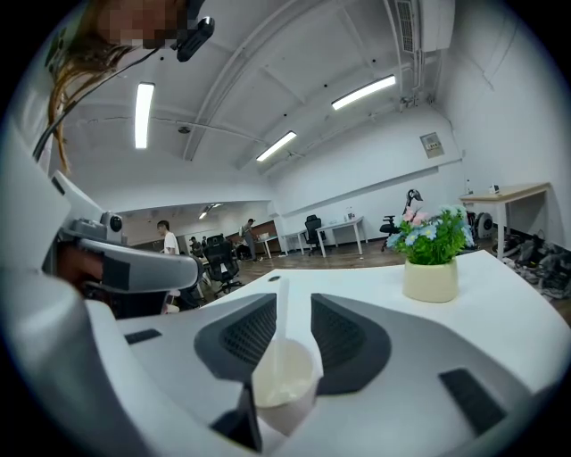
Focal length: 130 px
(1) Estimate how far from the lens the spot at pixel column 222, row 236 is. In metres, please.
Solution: 2.387
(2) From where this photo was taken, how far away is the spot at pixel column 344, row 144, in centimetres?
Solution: 326.7
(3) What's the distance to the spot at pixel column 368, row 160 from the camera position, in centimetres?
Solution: 301.3
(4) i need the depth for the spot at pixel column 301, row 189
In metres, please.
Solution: 4.410
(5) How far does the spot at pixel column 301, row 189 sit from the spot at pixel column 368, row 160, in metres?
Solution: 2.219
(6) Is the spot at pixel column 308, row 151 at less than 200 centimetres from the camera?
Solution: no
